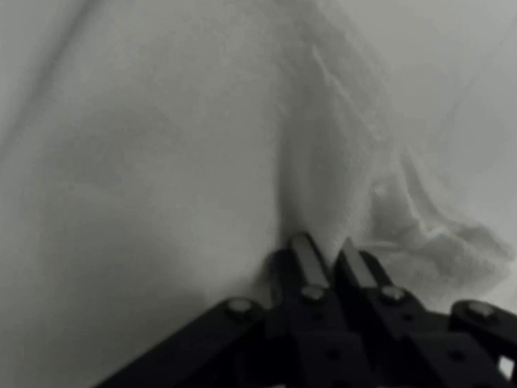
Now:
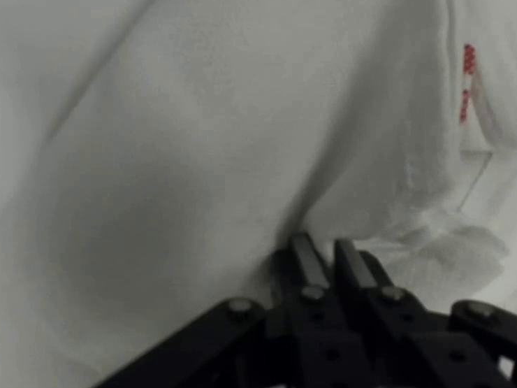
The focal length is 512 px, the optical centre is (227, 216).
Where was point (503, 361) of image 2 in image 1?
on the gripper
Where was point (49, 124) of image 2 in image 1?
hidden
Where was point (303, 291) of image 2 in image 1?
on the gripper
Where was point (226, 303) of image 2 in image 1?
on the gripper
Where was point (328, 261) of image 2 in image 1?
on the gripper
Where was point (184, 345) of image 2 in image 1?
on the gripper
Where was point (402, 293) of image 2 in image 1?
on the gripper
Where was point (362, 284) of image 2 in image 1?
on the gripper
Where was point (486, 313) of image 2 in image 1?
on the gripper
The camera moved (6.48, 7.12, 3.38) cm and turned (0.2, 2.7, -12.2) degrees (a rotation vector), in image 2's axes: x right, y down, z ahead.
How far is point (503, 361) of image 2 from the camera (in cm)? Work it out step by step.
Same point in image 1: it moves with the camera, so can't triangulate
Depth by eye: about 11.5 cm
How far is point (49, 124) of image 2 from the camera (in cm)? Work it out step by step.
Same point in image 1: hidden, so can't triangulate
Depth by eye: about 15.6 cm
